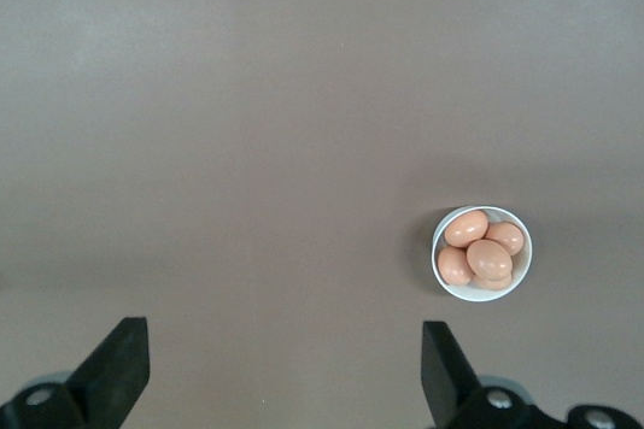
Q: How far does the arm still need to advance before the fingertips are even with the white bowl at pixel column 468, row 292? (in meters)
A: around 0.374 meters
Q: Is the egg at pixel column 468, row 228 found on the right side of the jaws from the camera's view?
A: yes
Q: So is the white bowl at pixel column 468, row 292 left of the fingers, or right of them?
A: right
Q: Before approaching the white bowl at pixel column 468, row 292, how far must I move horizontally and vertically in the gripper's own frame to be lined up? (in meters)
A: right: 0.191 meters and down: 0.141 meters
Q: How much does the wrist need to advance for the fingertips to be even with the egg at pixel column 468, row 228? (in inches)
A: around 14.6 inches
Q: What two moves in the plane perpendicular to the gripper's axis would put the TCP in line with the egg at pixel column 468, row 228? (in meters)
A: right: 0.187 meters and down: 0.062 meters
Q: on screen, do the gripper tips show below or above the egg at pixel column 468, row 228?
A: below
